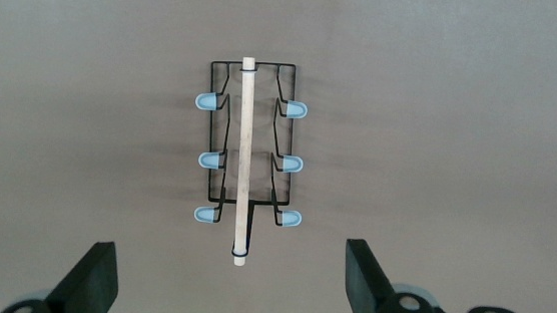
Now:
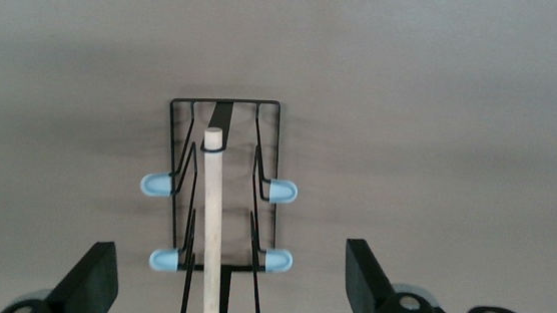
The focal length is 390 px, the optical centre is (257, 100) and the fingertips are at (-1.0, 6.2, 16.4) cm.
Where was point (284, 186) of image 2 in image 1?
[298, 106]
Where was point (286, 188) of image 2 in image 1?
[299, 107]
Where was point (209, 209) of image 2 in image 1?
[244, 115]
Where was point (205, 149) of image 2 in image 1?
[243, 69]
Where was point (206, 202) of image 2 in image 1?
[242, 110]
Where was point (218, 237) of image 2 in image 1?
[250, 137]
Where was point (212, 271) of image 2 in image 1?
[245, 163]
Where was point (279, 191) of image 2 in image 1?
[294, 108]
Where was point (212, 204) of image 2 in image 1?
[246, 111]
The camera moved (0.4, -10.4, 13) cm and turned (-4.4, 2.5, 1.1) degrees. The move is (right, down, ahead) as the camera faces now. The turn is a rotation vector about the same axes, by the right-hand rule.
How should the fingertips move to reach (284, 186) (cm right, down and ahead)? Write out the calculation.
In image 1: (298, 106)
Lens distortion: small
With the camera's turn undone = (298, 106) rotated by (4.4, -2.5, -1.1) degrees = (281, 75)
Disparity in y = 75 - 186 = -111 px
Pixels from centre = 75 - 100 = -25 px
Depth = (focal length * move down - pixels from centre * move ahead) / disparity = (390 * (-10.4) - (-25) * 13) / (-111) = (-4056 - (-325)) / (-111) = -3731 / (-111) = 33.6 cm
Right of the camera = (x - centre x) * depth / focal length = (284 - 257) * 33.6 / 390 = 2.3 cm
Down from the camera = (y - centre y) * depth / focal length = (186 - 100) * 33.6 / 390 = 7.4 cm
Offset = (right, down, depth) - fingertips = (2.3, 7.4, 33.6) - (-1.0, 6.2, 16.4) = (3.3, 1.2, 17.2) cm
If I closed now, would that point be between the fingertips? no
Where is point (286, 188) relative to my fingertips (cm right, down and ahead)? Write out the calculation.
In image 1: (299, 107)
Lens distortion: small
With the camera's turn undone = (299, 107) rotated by (4.4, -2.5, -1.1) degrees = (282, 76)
Disparity in y = 76 - 188 = -112 px
Pixels from centre = 76 - 100 = -24 px
Depth = (focal length * move down - pixels from centre * move ahead) / disparity = (390 * (-10.4) - (-24) * 13) / (-112) = (-4056 - (-312)) / (-112) = -3744 / (-112) = 33.4 cm
Right of the camera = (x - centre x) * depth / focal length = (286 - 257) * 33.4 / 390 = 2.5 cm
Down from the camera = (y - centre y) * depth / focal length = (188 - 100) * 33.4 / 390 = 7.5 cm
Offset = (right, down, depth) - fingertips = (2.5, 7.5, 33.4) - (-1.0, 6.2, 16.4) = (3.5, 1.3, 17.0) cm
If I closed now, would that point be between the fingertips? no
